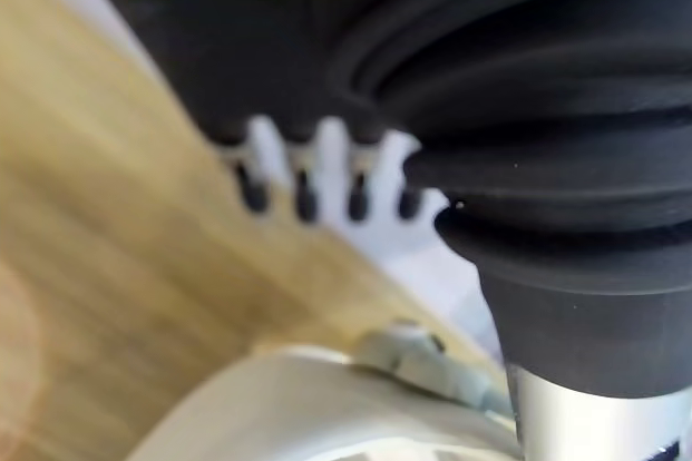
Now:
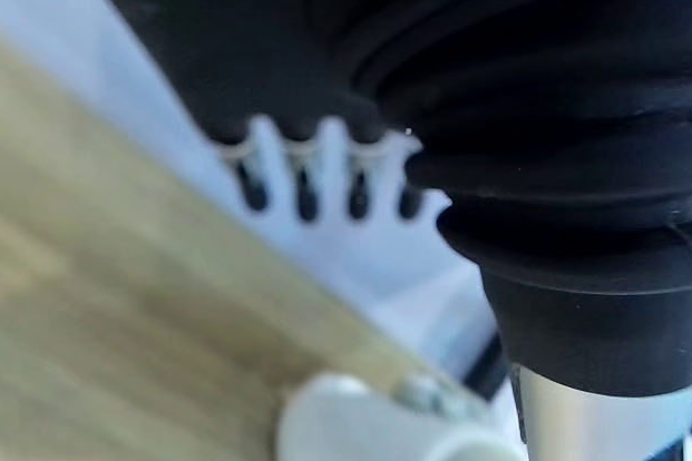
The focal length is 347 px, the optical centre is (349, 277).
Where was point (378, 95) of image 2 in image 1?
on the gripper
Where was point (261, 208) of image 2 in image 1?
on the gripper
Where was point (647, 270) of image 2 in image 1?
on the gripper
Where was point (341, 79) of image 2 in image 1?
on the gripper
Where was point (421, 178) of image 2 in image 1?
on the gripper
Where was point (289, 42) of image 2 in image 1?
on the gripper
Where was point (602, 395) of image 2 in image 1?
on the gripper
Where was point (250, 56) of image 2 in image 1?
on the gripper
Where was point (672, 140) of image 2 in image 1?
on the gripper
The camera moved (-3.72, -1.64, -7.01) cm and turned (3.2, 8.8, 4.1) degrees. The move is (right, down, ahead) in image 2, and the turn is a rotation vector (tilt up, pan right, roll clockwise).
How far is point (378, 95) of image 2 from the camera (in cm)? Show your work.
Match in image 1: it moves with the camera, so can't triangulate
Depth ~ 7.5 cm
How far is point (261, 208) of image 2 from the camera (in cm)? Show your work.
Match in image 1: it moves with the camera, so can't triangulate
Depth ~ 18.8 cm
